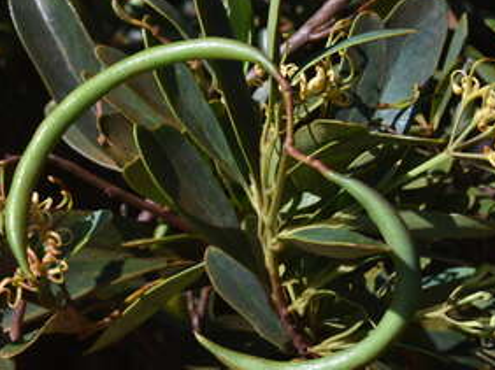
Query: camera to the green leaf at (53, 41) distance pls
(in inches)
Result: 18.0
